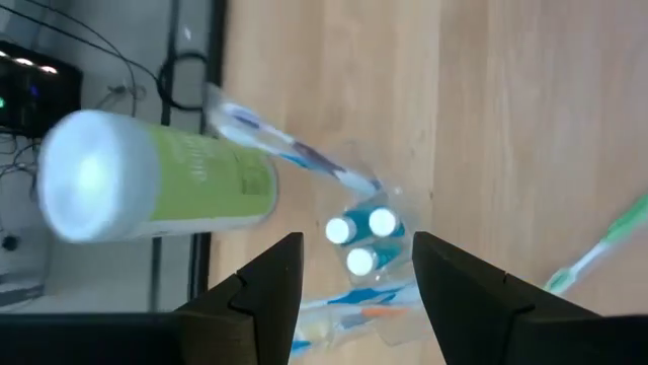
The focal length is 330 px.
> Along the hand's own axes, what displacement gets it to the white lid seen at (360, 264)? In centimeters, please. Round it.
Using the gripper's own axes, the move from the fingertips to the white lid seen at (360, 264) is 2 cm right, 10 cm down and 14 cm forward.
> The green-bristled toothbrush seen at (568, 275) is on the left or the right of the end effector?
Compared with the jaws, the green-bristled toothbrush seen at (568, 275) is off to the right.
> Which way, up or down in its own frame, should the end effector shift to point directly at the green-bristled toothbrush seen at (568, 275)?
In the gripper's frame, pointing straight at the green-bristled toothbrush seen at (568, 275) requires the gripper to move down.
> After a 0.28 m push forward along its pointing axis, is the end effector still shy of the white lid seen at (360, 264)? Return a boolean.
False
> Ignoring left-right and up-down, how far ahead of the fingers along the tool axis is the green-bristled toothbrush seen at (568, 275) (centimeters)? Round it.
Counting only the direction the gripper points, the green-bristled toothbrush seen at (568, 275) is ahead of the jaw tips by 15 cm.
